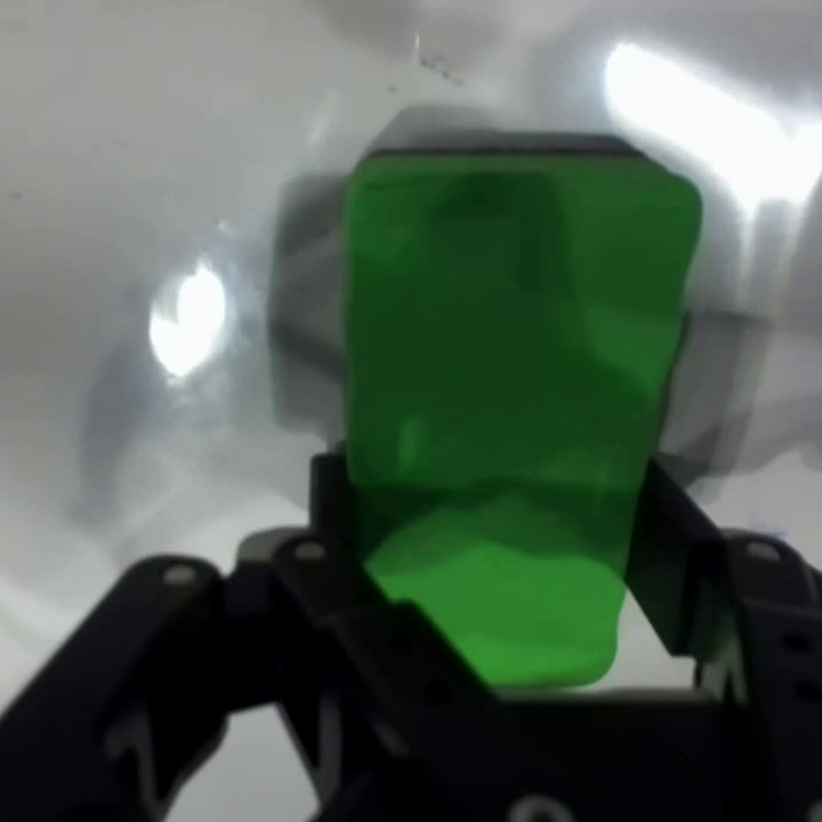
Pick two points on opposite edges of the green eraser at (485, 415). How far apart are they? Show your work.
Real span ≈ 5.4 cm
Edges: (346, 409), (662, 424)
Span in the image = √((662 - 346)² + (424 - 409)²) = 316 px
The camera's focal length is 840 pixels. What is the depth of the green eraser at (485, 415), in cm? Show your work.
Distance from the camera = focal length · real span / span in the image = 840 · 5.4 / 316 = 14.4 cm
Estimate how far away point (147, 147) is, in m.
0.16
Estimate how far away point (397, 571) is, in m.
0.15
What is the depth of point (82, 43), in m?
0.15
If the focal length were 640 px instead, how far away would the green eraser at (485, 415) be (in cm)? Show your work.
Distance from the camera = focal length · real span / span in the image = 640 · 5.4 / 316 = 10.9 cm
